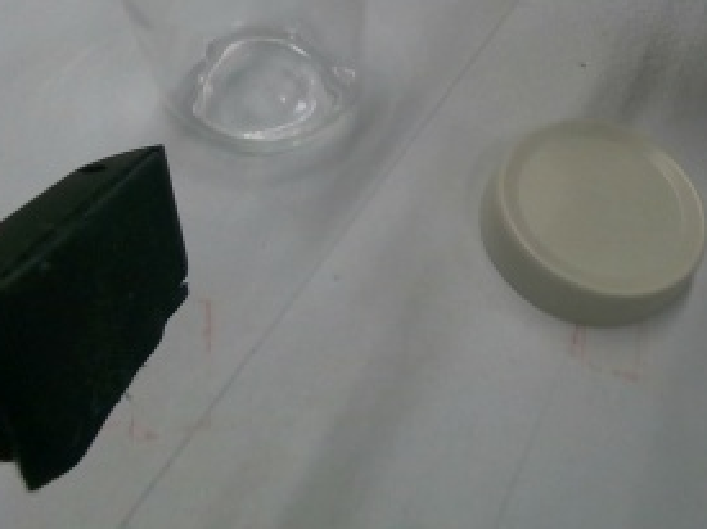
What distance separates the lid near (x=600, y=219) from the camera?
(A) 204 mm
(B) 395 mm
(A) 204 mm
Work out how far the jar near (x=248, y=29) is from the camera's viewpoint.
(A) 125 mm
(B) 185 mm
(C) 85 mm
(B) 185 mm
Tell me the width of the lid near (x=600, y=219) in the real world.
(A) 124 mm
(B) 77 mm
(B) 77 mm
